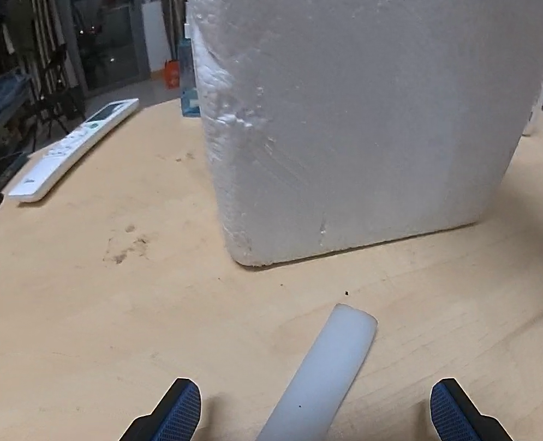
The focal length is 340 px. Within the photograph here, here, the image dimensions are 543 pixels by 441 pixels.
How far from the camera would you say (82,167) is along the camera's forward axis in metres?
0.294

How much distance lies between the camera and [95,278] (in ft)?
0.599

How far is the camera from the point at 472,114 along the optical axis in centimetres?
13.7

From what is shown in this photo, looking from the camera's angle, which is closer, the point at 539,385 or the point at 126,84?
the point at 539,385

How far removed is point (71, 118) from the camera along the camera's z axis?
2629mm

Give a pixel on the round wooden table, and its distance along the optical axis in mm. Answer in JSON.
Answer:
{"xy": [40, 321], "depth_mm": 161}

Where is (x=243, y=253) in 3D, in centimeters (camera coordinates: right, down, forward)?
(-1.4, 1.6, 16.7)

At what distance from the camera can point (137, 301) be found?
6.60 inches

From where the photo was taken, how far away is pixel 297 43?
104 millimetres

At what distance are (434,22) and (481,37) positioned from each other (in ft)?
0.087

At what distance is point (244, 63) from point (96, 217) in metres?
0.178

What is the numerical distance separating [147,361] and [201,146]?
0.197 meters

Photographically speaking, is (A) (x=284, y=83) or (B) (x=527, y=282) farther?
(B) (x=527, y=282)

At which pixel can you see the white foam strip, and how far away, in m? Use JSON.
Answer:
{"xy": [302, 419], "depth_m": 0.114}

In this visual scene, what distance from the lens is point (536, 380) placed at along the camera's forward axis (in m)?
0.113

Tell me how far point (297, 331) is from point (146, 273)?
3.67 inches

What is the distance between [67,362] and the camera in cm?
14.1

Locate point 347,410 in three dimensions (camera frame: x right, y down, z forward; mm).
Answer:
(30, 76, 118)

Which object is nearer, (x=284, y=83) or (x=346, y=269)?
(x=284, y=83)
